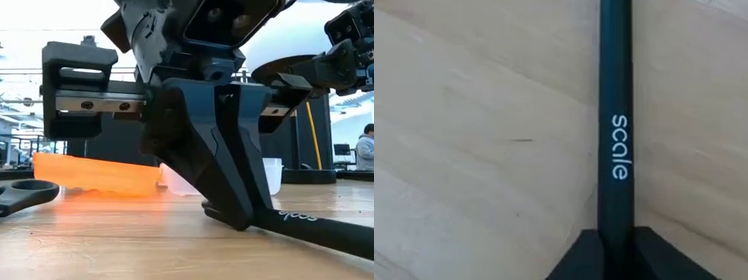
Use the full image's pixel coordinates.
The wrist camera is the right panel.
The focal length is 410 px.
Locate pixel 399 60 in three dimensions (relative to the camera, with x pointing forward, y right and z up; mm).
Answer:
(84, -33, 16)

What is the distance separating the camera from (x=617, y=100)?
75 mm

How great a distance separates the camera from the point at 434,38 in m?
0.084

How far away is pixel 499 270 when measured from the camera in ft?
0.240

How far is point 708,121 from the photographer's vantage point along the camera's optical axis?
3.01 inches

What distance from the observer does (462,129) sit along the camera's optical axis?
0.080 m

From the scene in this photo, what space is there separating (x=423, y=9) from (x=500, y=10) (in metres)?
0.016

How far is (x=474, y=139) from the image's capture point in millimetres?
79

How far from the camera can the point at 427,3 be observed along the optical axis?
8.6 cm

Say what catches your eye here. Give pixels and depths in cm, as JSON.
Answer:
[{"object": "black pen", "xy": [615, 119], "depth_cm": 7.4}]

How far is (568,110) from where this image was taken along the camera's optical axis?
0.080 m

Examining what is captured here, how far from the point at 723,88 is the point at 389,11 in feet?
0.226

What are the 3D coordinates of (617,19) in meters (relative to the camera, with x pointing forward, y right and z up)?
(0.080, 0.011, 0.023)

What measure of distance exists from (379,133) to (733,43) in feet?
0.235
